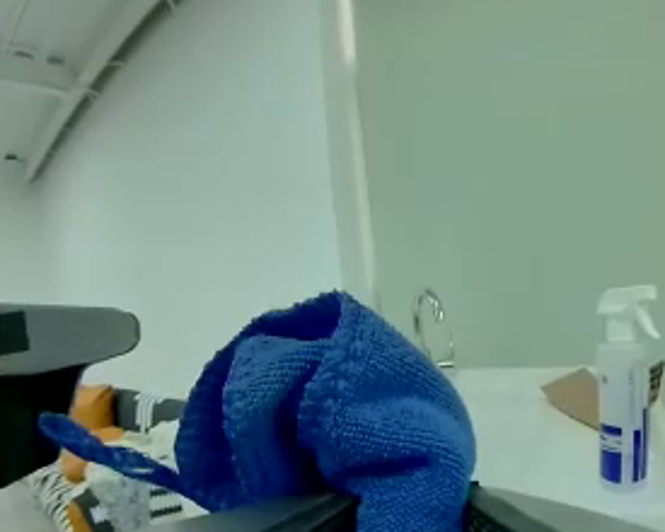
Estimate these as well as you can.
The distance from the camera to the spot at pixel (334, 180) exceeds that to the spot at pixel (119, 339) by 37 inches.
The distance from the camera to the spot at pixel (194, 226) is 62 inches.
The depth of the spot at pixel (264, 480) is 4 inches.
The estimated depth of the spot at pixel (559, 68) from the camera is 34 inches.
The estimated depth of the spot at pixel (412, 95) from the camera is 44 inches.
